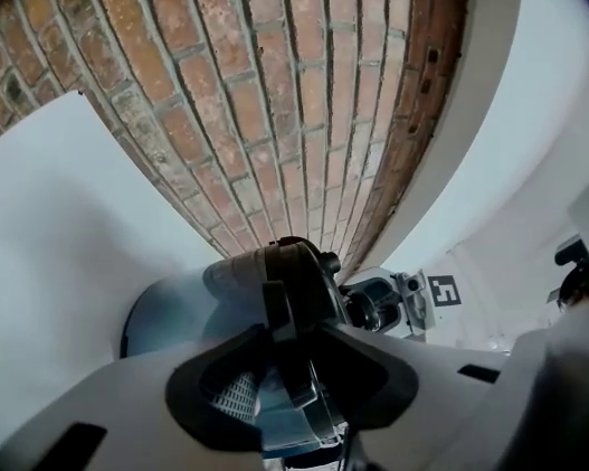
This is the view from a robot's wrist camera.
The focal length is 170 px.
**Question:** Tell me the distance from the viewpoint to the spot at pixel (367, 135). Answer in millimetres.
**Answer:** Maybe 350 millimetres.

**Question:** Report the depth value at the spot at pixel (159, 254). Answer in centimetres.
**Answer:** Depth: 24.2 centimetres.

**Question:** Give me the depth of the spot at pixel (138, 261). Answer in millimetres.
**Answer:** The depth is 188 millimetres.

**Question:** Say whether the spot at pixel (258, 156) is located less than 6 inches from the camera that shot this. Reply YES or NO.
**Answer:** NO

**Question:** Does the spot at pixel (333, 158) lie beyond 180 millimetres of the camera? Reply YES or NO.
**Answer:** YES

